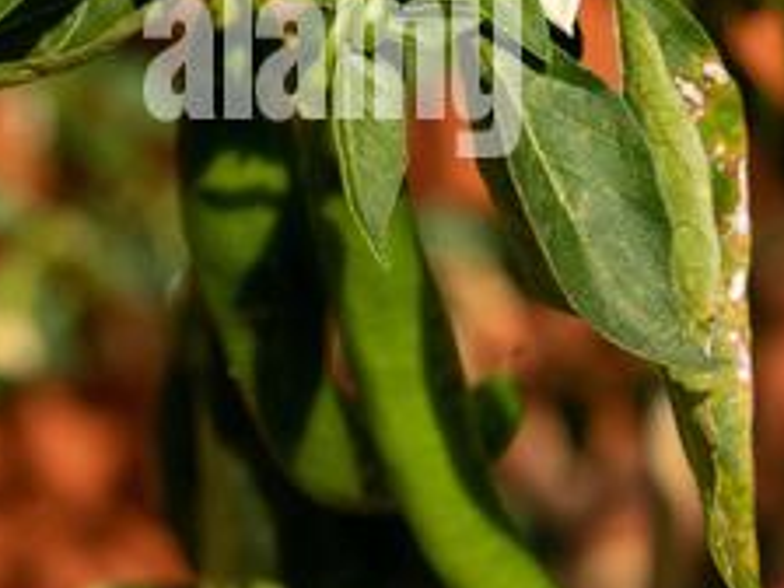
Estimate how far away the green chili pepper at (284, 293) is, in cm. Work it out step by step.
Opposite edges: (215, 121), (324, 505)
True size ≈ 7.0 cm
Size in the image = √((324 - 215)² + (505 - 121)²) = 399 px
Focal length ≈ 4060 px
Depth = focal length × true size / size in the image = 4060 × 7.0 / 399 = 71.2 cm
